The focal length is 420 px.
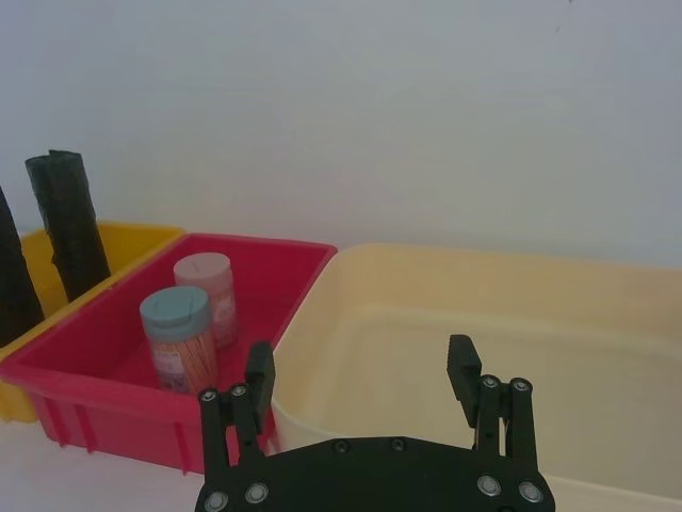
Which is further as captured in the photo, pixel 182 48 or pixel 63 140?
pixel 63 140

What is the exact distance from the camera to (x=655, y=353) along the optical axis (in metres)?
0.39

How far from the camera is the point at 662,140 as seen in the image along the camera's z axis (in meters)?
0.42

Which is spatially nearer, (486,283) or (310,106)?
(486,283)

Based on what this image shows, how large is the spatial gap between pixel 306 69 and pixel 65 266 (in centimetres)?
33.2

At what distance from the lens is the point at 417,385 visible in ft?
1.17

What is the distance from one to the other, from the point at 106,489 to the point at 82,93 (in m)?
0.48

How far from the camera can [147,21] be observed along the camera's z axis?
0.48 m

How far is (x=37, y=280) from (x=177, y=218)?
0.589 feet

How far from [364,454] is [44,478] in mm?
281

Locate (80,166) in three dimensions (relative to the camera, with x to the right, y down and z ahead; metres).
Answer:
(-0.259, -0.088, 0.413)

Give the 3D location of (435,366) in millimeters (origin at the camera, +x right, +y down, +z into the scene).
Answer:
(85, 100, 379)

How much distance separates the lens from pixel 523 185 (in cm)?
46.9

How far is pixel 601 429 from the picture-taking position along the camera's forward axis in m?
0.32

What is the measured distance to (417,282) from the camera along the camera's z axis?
439 millimetres

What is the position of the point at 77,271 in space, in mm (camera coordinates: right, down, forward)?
(-277, 17, 438)

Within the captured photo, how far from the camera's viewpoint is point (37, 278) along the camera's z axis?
1.567ft

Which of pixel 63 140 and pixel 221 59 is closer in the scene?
pixel 221 59

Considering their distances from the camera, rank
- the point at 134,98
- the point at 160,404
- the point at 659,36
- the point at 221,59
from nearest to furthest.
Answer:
the point at 160,404 < the point at 659,36 < the point at 221,59 < the point at 134,98

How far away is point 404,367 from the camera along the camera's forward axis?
1.237 feet

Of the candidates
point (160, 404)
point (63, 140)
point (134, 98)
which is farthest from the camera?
point (63, 140)

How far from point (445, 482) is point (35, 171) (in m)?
0.45

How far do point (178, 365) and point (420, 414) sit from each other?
18.9 cm
